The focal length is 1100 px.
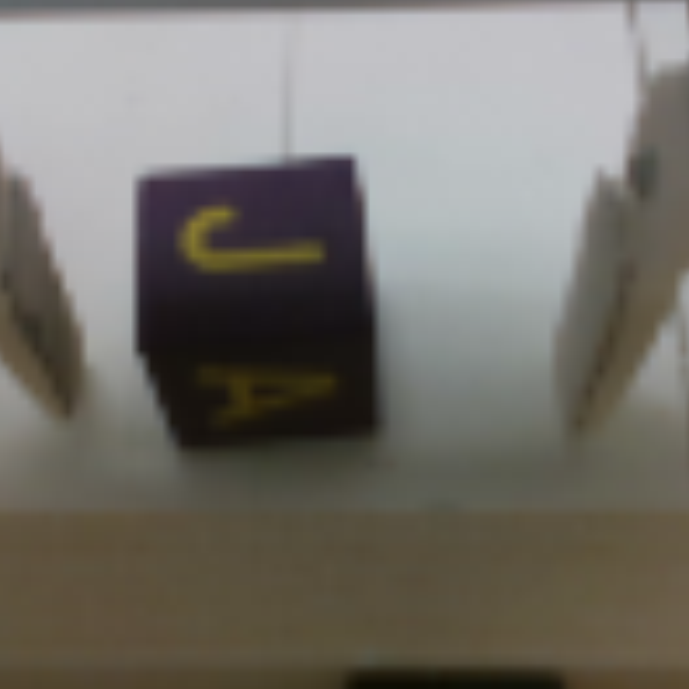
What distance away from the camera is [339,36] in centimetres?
24.4

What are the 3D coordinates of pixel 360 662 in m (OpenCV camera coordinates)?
(0.001, 0.030, 0.102)

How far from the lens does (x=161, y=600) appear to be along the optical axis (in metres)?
0.106

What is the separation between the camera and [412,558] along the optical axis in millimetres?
107

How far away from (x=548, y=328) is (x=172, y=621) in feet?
0.368

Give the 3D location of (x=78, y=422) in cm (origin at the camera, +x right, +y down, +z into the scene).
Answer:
(-4.7, 1.4, 19.4)

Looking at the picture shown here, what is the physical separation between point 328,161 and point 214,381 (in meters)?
0.040

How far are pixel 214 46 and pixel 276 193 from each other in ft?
0.272

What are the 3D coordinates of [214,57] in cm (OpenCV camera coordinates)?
(-2.8, -6.3, 24.3)

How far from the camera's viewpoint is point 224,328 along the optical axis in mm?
164

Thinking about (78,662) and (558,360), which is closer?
(78,662)

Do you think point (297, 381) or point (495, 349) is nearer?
point (297, 381)

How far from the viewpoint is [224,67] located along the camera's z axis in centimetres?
24.1

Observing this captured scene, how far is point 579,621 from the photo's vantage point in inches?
4.06

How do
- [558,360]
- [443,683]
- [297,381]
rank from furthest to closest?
1. [558,360]
2. [297,381]
3. [443,683]

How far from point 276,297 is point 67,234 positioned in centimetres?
7.0

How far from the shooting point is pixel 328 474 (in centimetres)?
18.6

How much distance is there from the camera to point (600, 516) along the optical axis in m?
0.109

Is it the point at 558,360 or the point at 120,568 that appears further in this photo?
the point at 558,360

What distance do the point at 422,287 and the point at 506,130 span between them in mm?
43

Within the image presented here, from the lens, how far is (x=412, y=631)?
0.339 ft

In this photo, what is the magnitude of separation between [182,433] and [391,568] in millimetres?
84

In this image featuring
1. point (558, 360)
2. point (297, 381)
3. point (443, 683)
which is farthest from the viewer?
point (558, 360)
